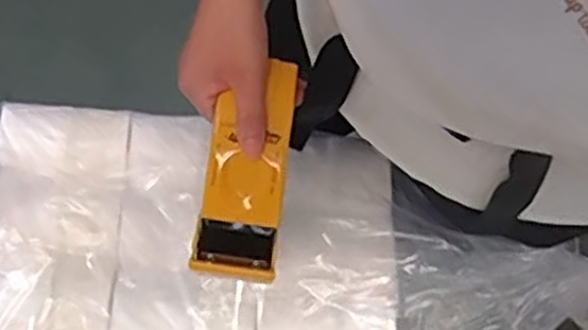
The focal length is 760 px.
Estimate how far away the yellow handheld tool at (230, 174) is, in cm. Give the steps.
Edges: (270, 59), (245, 280)
Real size parallel to the image plane ≈ 16.2 cm
Apparent size = √((270 − 245)² + (280 − 59)²) = 222 px
Depth = focal length × real size ÷ apparent size = 760 × 16.2 ÷ 222 = 55.5 cm
